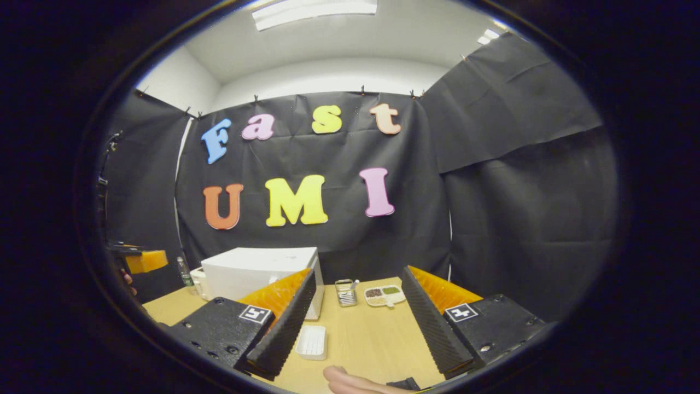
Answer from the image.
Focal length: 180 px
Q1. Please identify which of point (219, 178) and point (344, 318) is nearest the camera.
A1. point (344, 318)

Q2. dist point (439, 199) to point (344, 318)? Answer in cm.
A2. 87.3 centimeters

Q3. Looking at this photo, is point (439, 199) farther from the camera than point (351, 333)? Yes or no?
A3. yes

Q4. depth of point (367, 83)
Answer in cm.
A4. 118.5 centimeters

